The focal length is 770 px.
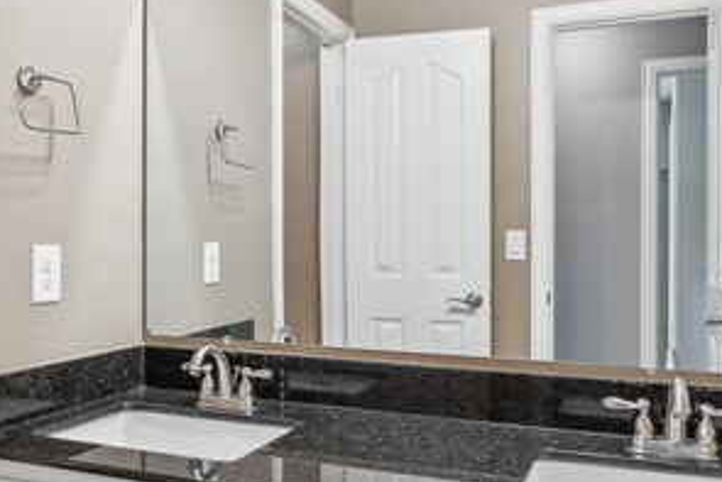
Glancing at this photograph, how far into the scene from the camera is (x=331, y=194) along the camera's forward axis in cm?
177

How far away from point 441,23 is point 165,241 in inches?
33.3

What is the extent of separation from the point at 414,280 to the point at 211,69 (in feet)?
2.39

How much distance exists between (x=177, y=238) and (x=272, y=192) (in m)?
0.28

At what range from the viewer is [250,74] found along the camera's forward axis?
1851 millimetres

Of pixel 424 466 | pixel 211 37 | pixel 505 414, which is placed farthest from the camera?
pixel 211 37

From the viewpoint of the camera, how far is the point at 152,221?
1921mm

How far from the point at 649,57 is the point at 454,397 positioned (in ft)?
2.57

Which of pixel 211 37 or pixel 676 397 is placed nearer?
pixel 676 397

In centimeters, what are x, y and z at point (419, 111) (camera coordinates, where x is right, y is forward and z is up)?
(13, 168, 28)

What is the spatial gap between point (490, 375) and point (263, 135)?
2.50 feet

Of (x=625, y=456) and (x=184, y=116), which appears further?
(x=184, y=116)

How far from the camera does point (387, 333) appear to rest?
1715 mm

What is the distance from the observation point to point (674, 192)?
4.89 feet

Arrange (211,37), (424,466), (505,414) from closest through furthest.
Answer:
1. (424,466)
2. (505,414)
3. (211,37)

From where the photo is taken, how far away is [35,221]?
160cm

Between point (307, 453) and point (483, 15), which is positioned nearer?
point (307, 453)

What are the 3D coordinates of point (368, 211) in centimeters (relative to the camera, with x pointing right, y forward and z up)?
(2, 173, 7)

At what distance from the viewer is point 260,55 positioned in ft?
6.02

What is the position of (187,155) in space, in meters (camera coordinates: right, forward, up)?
(-0.43, 1.91, 0.21)

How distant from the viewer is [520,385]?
61.8 inches

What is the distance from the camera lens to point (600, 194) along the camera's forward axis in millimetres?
1548

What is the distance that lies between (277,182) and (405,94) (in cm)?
37
